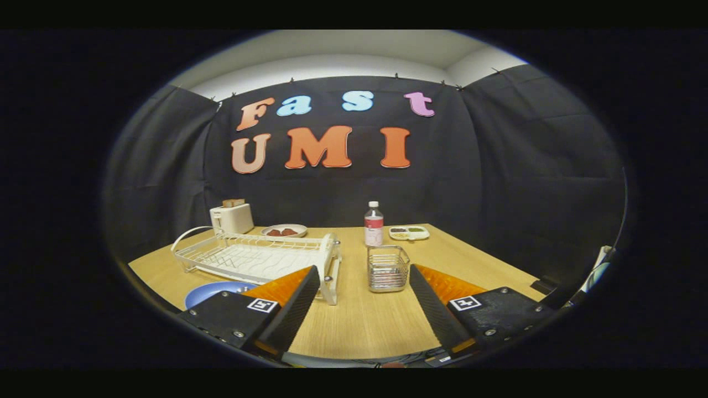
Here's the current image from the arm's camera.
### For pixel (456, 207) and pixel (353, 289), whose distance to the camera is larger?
I'd go with pixel (456, 207).

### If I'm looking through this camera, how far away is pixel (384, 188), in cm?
I'd estimate 87.0 cm.

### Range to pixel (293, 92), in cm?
Looks like 77.5 cm.

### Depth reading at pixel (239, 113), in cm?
77.9 cm from the camera.

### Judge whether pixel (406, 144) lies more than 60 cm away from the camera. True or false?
true

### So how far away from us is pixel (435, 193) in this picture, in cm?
The depth is 87.8 cm.

